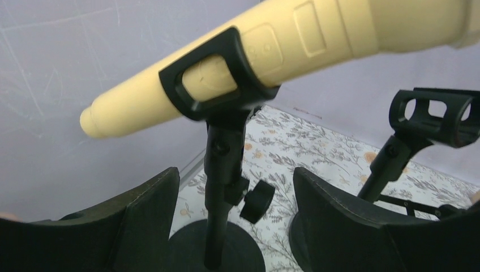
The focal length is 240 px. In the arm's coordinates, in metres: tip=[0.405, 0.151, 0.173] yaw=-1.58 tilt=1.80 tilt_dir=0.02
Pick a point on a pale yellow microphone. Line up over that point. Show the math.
Pale yellow microphone: pixel (302, 35)
Where the gripper would land: (237, 169)
Offset right in the image ≈ 0.012 m
Offset up in the image ≈ -0.020 m (as if seen from straight overhead; perspective puts the point's pixel above the landing spot)
Image right, in the arm's axes = (cos(yaw), sin(yaw)) = (cos(-1.58), sin(-1.58)) = (-0.009, -1.000)
Image up, in the arm's axes = (-sin(yaw), cos(yaw)) = (1.000, -0.009)
Move = offset right × image right + offset up × image up = 0.012 × (-0.009, -1.000) + (-0.020) × (1.000, -0.009) = (-0.020, -0.012) m
New position = tip + move = (0.405, 0.151) + (-0.020, -0.012) = (0.385, 0.139) m
Distance to move = √((-0.020)² + (-0.012)²) = 0.023 m
Lined up before moving (within 0.02 m)? 0.023 ≥ 0.02, so no
